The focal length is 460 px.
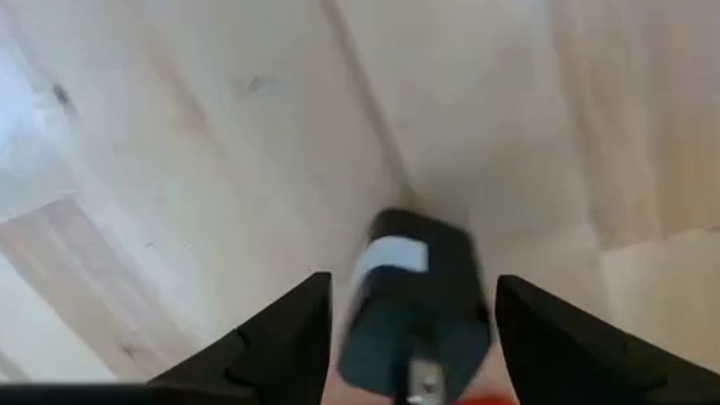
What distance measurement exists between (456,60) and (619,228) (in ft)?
0.215

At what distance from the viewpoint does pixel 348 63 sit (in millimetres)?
112

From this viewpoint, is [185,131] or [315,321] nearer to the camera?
[315,321]

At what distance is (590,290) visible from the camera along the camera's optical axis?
0.136 metres

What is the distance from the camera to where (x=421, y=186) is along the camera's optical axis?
12.6cm

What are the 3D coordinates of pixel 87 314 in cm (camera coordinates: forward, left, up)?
(16.3, 9.5, -3.9)

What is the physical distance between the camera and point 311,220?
0.442ft

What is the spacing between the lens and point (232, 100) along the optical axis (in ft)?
0.393

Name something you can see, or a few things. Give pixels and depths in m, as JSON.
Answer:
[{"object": "white label", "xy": [404, 253], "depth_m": 0.109}]

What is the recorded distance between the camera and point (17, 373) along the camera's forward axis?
0.182 m

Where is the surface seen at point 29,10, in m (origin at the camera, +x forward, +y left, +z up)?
(0.115, 0.080, 0.046)

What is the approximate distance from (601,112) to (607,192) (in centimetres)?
2.2

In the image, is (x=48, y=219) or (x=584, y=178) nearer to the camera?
(x=584, y=178)

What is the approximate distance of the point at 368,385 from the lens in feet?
0.346

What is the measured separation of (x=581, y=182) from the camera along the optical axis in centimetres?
12.0

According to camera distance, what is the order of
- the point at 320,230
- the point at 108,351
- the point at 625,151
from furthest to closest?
1. the point at 108,351
2. the point at 320,230
3. the point at 625,151

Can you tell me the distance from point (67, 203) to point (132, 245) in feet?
0.072

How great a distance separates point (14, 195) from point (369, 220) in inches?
4.23
